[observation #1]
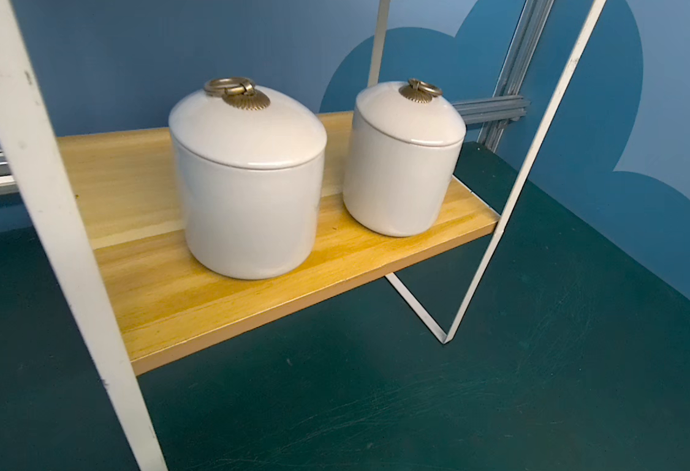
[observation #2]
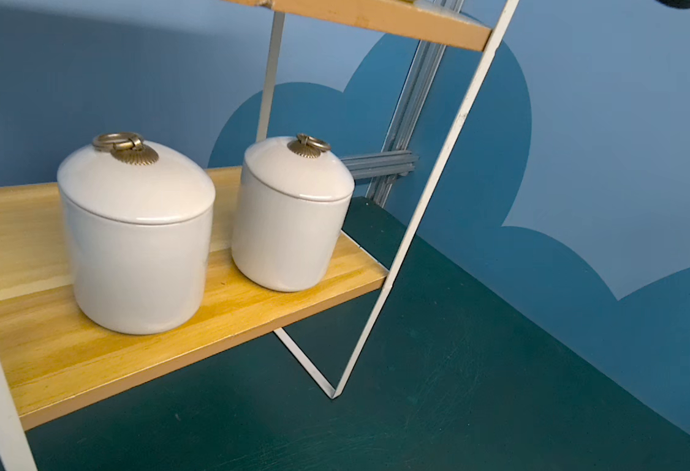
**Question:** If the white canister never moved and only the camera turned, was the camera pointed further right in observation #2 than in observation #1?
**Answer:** yes

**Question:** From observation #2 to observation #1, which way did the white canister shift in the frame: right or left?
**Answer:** right

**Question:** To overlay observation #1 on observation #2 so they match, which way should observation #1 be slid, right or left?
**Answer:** left

